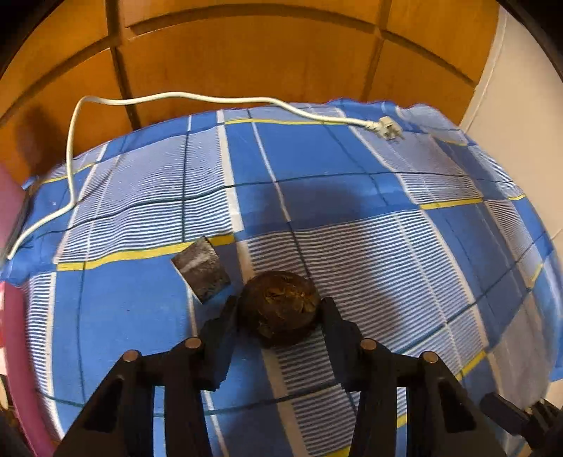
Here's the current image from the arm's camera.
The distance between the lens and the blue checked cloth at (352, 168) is 19.8 centimeters.
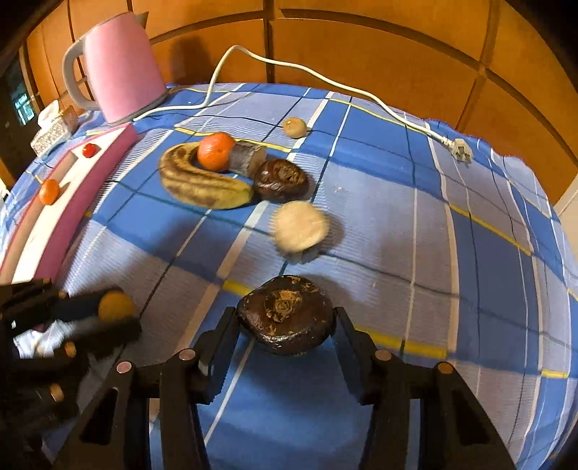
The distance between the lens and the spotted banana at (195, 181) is 15.8 centimeters.
